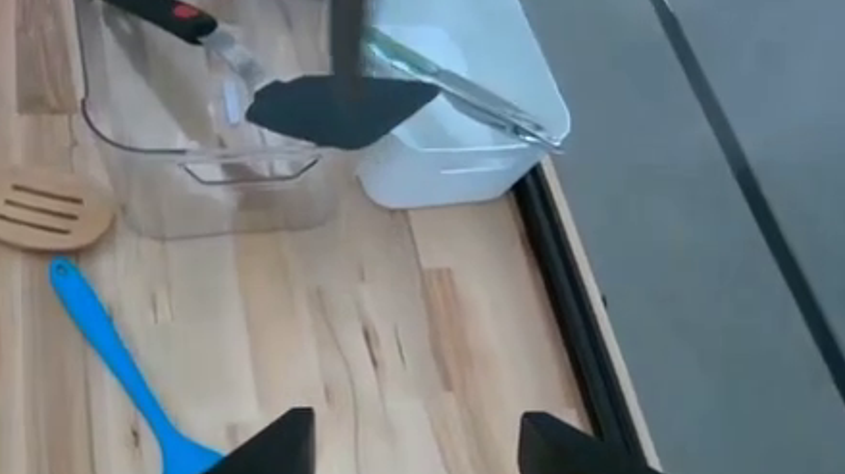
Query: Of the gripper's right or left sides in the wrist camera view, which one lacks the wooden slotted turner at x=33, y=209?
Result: right
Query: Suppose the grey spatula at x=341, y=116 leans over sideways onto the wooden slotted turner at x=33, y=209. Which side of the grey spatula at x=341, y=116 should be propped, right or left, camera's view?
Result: left
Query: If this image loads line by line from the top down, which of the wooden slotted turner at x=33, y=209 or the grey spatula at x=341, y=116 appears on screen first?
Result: the grey spatula
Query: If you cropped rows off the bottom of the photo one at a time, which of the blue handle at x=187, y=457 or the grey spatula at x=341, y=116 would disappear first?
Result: the blue handle
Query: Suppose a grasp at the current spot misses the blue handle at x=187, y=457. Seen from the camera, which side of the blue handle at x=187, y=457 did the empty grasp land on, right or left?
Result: right
